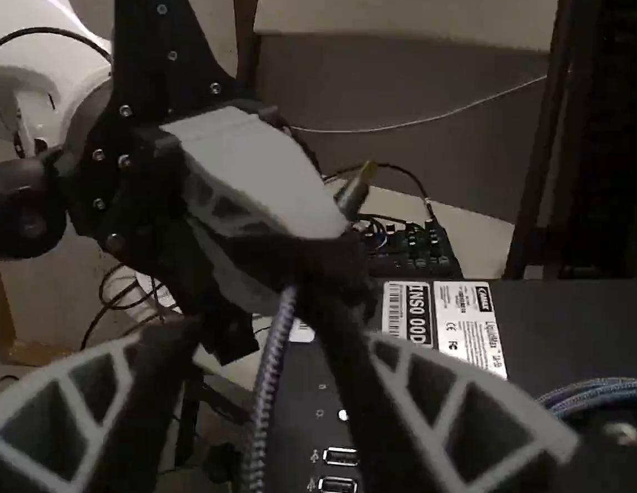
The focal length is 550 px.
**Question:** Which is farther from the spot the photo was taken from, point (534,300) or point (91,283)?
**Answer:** Point (91,283)

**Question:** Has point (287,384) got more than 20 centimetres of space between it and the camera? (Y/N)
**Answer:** Y

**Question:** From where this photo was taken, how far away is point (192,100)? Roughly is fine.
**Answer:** 18 centimetres

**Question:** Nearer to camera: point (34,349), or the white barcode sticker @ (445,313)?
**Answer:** The white barcode sticker @ (445,313)

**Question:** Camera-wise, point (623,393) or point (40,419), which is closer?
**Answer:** Point (40,419)

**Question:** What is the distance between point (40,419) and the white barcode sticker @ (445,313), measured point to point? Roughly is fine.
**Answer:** 24 centimetres

